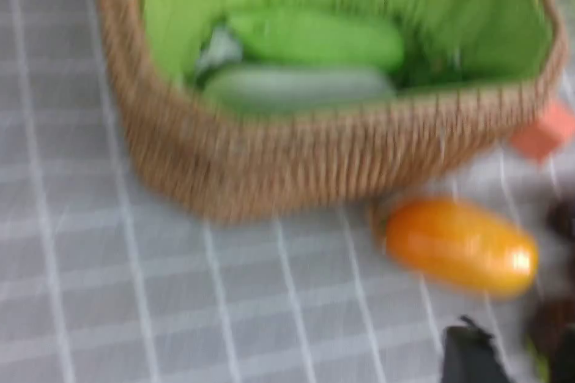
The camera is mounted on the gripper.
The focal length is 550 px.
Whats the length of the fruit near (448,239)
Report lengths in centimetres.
Roughly 10.1 cm.

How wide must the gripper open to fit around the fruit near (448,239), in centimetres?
Roughly 5.3 cm.

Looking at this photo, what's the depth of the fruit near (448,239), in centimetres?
Roughly 35.0 cm.

